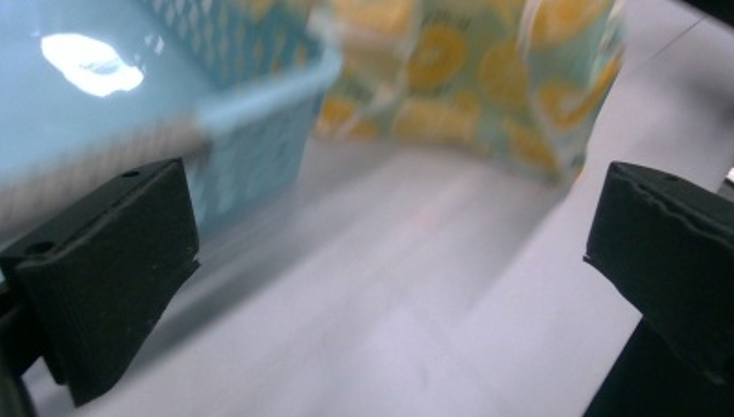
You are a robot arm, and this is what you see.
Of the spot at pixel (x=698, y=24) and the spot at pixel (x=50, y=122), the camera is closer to the spot at pixel (x=50, y=122).
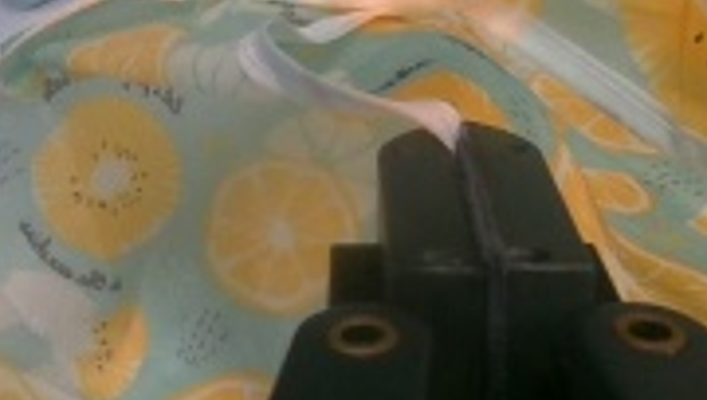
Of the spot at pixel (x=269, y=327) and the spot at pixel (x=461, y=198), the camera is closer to the spot at pixel (x=461, y=198).
